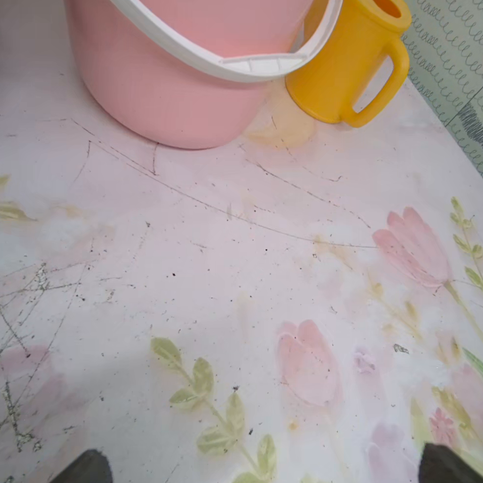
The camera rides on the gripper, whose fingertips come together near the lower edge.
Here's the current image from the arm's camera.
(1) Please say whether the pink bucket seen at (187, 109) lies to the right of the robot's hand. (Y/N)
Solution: N
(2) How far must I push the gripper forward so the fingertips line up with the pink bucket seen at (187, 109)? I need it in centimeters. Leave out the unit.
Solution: 22.3
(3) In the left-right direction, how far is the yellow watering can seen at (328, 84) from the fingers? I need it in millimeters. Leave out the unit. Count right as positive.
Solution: 73
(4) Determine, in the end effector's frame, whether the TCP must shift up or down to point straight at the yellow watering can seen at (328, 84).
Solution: up
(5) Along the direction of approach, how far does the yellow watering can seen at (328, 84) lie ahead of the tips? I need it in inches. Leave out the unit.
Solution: 14.6
